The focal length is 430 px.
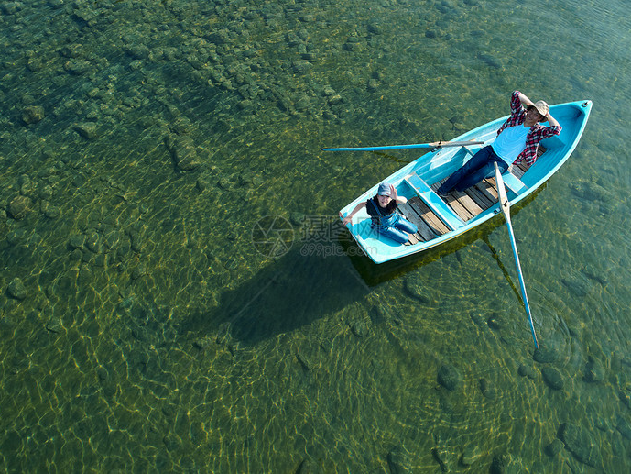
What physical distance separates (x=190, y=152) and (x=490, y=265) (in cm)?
1006

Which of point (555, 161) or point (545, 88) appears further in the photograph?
point (545, 88)

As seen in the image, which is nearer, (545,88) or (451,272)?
(451,272)

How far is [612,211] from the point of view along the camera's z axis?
1350 centimetres

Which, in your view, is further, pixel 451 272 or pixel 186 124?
pixel 186 124

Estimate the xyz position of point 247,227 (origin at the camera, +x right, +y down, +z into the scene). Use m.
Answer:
(-2.04, -0.27, 12.83)

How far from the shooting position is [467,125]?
14986 mm

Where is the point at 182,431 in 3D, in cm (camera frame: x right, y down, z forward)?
(-310, 453, 997)

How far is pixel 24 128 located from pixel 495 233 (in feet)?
53.1

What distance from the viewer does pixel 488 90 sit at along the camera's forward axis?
52.6 feet

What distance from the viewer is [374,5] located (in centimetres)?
1881

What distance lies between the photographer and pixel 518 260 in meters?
12.0

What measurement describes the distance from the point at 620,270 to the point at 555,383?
4.33 m

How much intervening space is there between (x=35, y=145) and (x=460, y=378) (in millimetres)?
15236

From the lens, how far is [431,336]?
1118cm

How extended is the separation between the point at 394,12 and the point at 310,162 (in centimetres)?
927

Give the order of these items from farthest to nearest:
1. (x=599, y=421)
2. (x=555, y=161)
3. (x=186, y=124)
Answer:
(x=186, y=124), (x=555, y=161), (x=599, y=421)

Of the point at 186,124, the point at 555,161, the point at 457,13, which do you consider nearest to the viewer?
the point at 555,161

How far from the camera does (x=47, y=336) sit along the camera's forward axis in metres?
11.1

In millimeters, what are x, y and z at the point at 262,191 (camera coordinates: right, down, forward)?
(-1685, -1453, 13549)

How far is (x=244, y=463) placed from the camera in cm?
961

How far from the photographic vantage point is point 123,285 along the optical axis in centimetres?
1187

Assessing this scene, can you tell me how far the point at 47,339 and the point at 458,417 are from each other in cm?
1055
